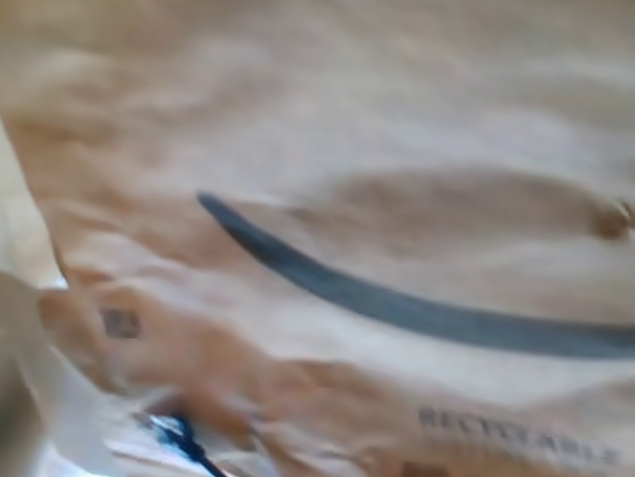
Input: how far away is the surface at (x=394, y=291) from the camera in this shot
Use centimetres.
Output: Approximately 37.3 centimeters.
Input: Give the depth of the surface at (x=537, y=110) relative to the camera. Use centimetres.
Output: Approximately 29.3 centimeters.
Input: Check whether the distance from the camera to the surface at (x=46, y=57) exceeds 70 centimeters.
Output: No.
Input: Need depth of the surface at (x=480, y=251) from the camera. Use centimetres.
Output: Approximately 34.4 centimeters.
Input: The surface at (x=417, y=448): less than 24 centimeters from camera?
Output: No.
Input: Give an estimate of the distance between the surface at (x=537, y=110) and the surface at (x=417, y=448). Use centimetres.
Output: Approximately 20.5 centimeters.
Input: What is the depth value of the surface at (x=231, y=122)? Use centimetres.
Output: Approximately 33.1 centimeters.
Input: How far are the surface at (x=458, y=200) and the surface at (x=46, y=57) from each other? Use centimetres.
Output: Approximately 15.4 centimeters.
